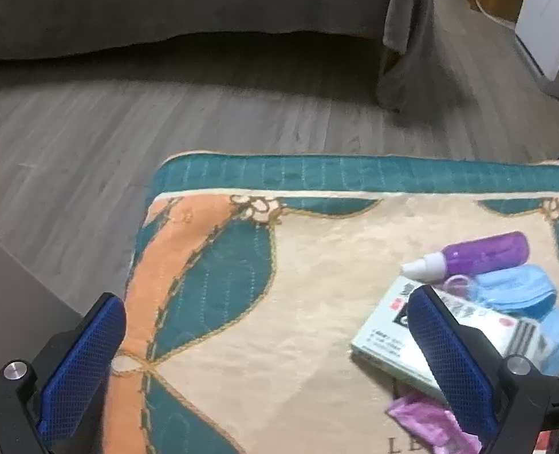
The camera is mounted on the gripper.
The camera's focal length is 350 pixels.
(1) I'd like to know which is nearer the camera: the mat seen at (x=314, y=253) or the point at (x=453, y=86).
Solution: mat seen at (x=314, y=253)
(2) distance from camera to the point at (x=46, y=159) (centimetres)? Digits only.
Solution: 69.1
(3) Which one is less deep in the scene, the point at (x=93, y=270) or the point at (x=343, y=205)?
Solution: point at (x=343, y=205)
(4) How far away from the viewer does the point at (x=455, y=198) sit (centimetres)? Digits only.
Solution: 31.8
